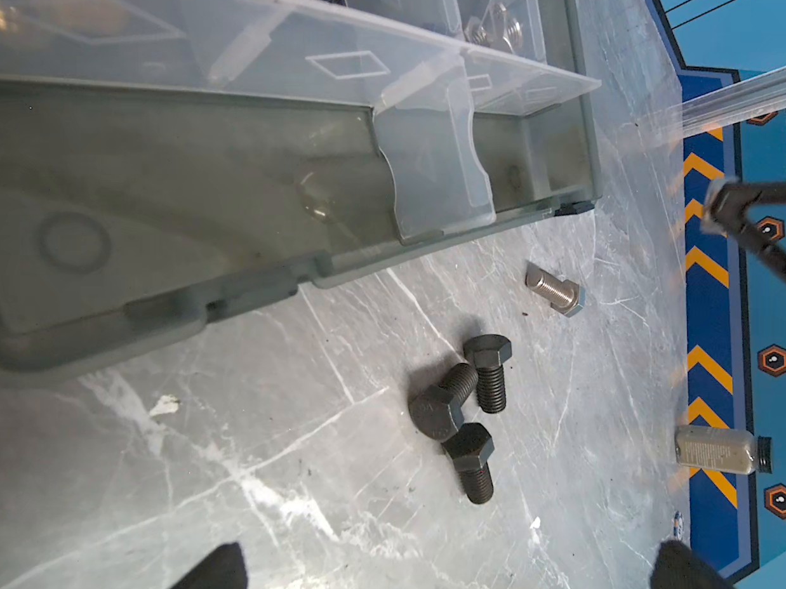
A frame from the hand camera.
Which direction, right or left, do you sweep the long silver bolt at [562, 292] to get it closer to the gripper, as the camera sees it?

left

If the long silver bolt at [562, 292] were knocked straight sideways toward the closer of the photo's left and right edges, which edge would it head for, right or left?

right

